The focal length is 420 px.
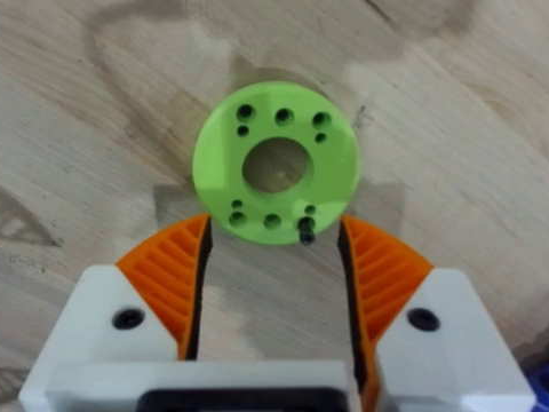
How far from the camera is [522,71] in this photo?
0.226 metres

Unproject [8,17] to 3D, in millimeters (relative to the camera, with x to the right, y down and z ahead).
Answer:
(-124, -88, 191)

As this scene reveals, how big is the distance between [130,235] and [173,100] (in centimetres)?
8.4

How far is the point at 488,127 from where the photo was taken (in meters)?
0.238

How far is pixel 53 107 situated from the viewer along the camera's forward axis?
0.209 meters

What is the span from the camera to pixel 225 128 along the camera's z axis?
0.672 ft

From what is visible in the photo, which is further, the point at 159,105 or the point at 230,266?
the point at 230,266

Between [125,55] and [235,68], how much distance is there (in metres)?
0.054

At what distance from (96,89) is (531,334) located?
330 mm

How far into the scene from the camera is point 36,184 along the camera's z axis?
0.225 metres

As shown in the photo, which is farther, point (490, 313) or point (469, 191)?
point (490, 313)

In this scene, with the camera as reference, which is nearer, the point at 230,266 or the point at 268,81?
the point at 268,81

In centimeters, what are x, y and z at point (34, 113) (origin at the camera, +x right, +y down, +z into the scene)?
(-12.3, -4.7, 21.0)

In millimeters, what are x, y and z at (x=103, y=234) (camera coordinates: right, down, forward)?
(-100, 16, 242)

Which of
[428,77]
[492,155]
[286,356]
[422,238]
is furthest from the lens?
[286,356]

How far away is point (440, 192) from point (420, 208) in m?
0.015

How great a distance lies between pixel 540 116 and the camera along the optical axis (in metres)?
0.238

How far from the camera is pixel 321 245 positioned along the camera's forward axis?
0.852 ft

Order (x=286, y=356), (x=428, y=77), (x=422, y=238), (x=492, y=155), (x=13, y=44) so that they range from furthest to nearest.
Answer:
(x=286, y=356) > (x=422, y=238) > (x=492, y=155) > (x=428, y=77) > (x=13, y=44)

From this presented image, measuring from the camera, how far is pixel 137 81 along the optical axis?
209 mm

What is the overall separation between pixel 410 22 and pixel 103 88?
0.517 feet

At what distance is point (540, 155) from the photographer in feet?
0.813

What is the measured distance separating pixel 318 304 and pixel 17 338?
197 mm
